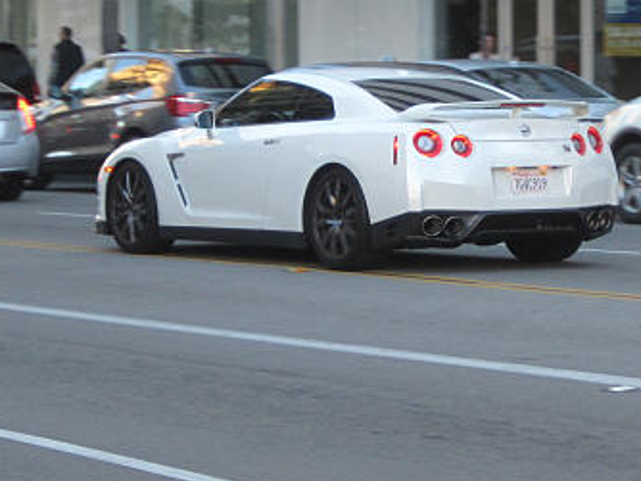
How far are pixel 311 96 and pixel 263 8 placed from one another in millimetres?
20907

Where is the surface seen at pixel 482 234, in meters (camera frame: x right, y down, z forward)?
(1.10, -0.04, 12.78)

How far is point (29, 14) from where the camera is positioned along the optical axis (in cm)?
4028

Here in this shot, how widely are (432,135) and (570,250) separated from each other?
69.5 inches

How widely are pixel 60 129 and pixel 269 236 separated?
11.3m

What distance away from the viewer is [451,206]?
12.6 meters

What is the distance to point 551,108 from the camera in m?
13.1

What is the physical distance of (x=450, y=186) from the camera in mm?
12547

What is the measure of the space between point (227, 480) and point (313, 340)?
3223mm

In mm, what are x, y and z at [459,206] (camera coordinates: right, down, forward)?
(926, -229, 12566)

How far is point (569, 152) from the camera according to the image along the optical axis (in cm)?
1299

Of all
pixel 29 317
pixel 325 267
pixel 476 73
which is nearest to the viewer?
pixel 29 317

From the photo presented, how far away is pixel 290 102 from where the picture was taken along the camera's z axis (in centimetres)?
1388

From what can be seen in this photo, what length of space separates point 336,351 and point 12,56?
1790 centimetres

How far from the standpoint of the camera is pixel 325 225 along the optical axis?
1329 centimetres

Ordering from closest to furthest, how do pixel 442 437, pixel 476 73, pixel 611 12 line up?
pixel 442 437, pixel 476 73, pixel 611 12

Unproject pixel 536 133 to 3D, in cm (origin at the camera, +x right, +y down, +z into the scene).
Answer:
(148, -73, 1288)

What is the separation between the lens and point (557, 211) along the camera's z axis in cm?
1292

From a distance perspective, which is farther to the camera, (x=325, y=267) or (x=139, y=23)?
(x=139, y=23)

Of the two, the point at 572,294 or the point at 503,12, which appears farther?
the point at 503,12

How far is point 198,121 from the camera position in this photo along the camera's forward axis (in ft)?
47.3

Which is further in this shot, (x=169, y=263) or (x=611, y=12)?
(x=611, y=12)

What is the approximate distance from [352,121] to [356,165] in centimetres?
38
